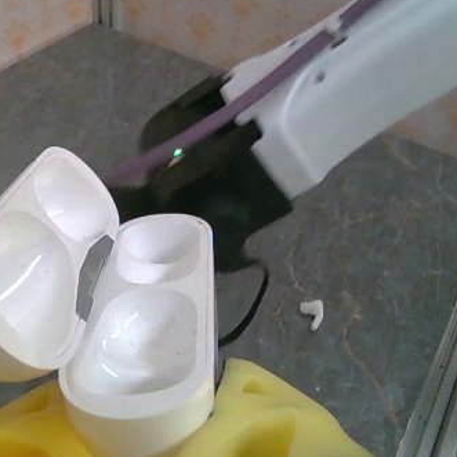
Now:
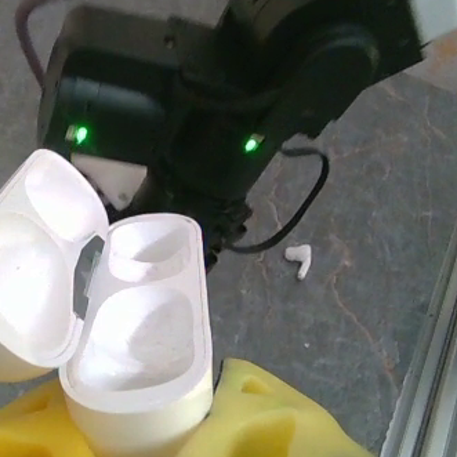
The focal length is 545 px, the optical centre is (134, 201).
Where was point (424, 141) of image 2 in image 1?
[436, 206]
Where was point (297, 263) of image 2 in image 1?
[311, 316]
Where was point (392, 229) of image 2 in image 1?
[402, 287]
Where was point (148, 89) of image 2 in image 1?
moved
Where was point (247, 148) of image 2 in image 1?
moved
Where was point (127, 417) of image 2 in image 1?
moved
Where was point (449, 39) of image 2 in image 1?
out of view
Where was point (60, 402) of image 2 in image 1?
on the gripper
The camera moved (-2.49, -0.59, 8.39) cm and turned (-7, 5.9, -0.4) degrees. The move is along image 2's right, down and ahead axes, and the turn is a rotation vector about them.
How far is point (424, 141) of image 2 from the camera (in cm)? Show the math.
Same point in image 1: (436, 206)
Lens distortion: small
Corrected for the turn = (436, 206) rotated by (7, -5.9, 0.4) degrees = (368, 142)
Parallax in x = 368 - 424 = -56 px
Pixels from centre = 368 - 134 = 234 px
Depth = (focal length * move right - pixels from centre * move ahead) / parallax = (545 * (-2.49) - 234 * 8.39) / (-56) = (-1357.05 - 1963.26) / (-56) = -3320.31 / (-56) = 59.3 cm
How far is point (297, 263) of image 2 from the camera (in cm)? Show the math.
Same point in image 1: (311, 316)
Lens distortion: small
Corrected for the turn = (311, 316) rotated by (7, -5.9, 0.4) degrees = (248, 247)
Parallax in x = 248 - 297 = -49 px
Pixels from centre = 248 - 134 = 114 px
Depth = (focal length * move right - pixels from centre * move ahead) / parallax = (545 * (-2.49) - 114 * 8.39) / (-49) = (-1357.05 - 956.46) / (-49) = -2313.51 / (-49) = 47.2 cm
